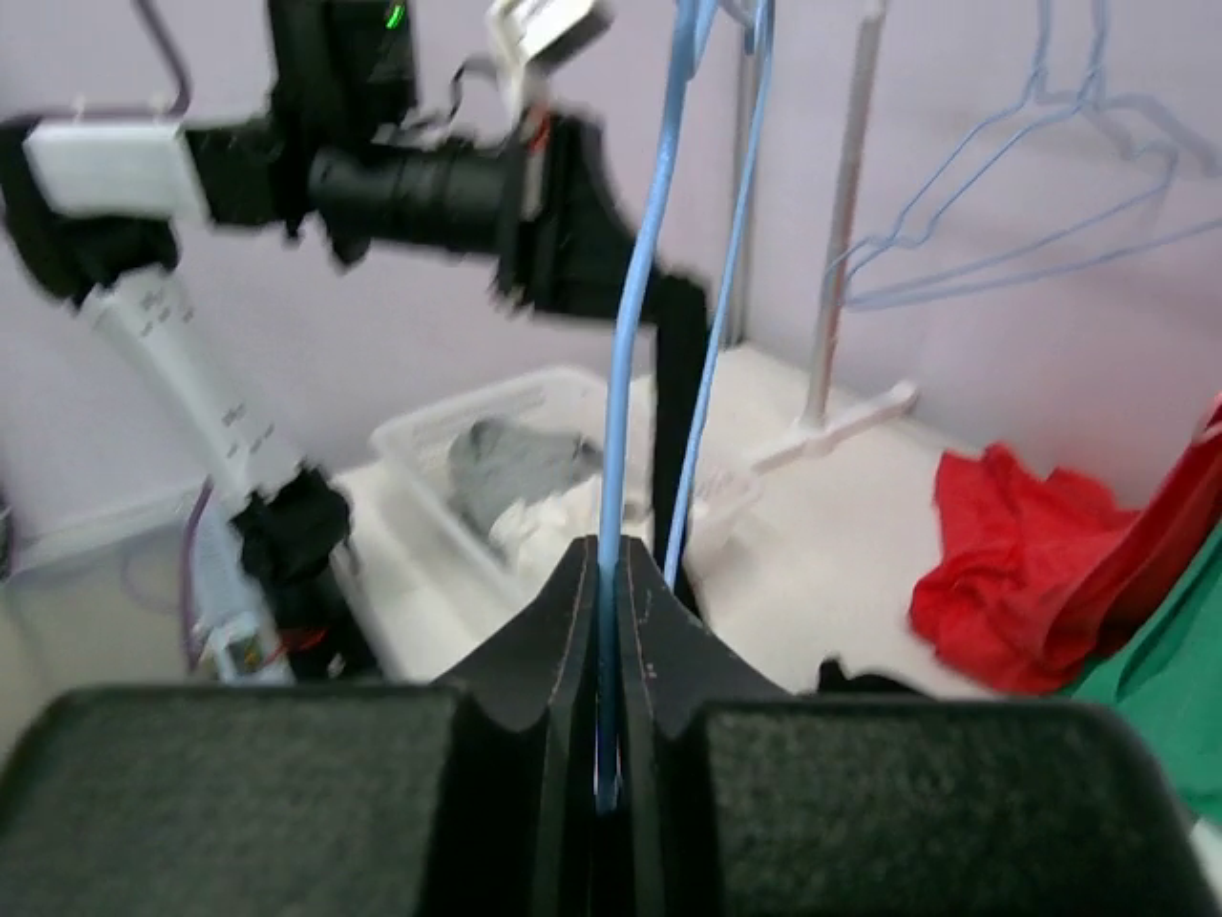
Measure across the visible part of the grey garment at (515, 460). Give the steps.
Physical size ≈ 13.0 cm
Endpoints: (453, 496), (563, 434)
Apparent size = √((563 − 453)² + (496 − 434)²) = 126 px
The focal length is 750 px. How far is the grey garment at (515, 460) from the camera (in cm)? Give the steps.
Depth = focal length × physical size / apparent size = 750 × 13.0 / 126 = 77.4 cm
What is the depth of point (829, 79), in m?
0.95
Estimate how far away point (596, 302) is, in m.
0.38
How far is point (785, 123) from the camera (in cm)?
103.5
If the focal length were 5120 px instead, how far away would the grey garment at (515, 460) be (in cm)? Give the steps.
Depth = focal length × physical size / apparent size = 5120 × 13.0 / 126 = 528.3 cm
